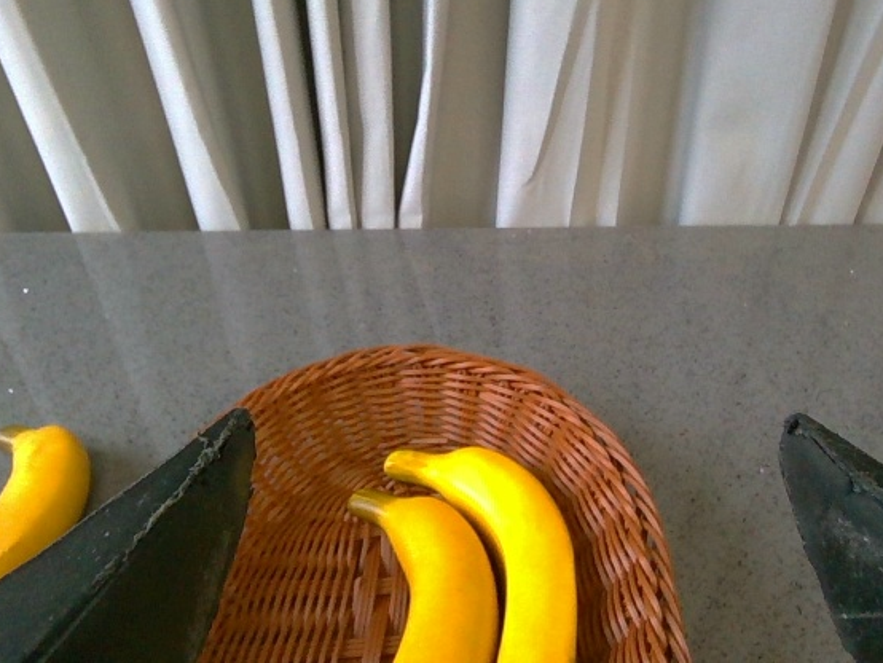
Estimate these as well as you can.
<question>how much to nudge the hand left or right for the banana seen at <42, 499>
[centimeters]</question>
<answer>left: 24</answer>
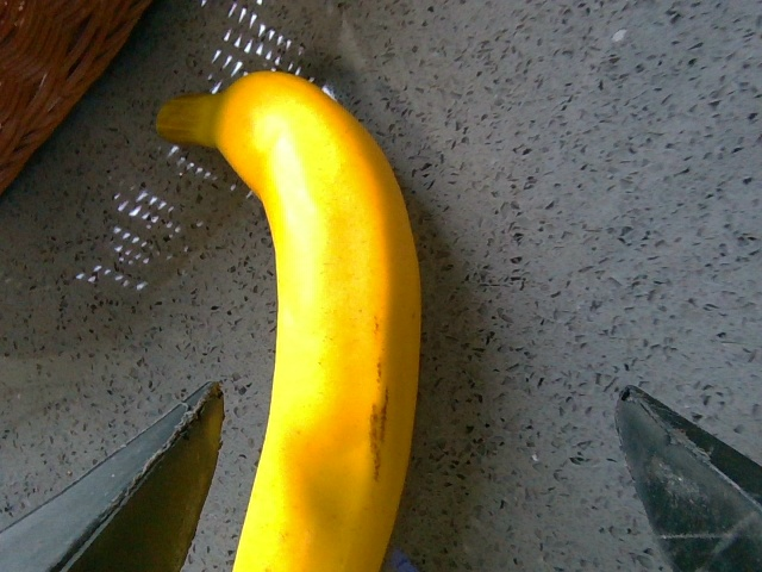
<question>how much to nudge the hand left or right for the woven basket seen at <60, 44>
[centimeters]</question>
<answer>left: 11</answer>
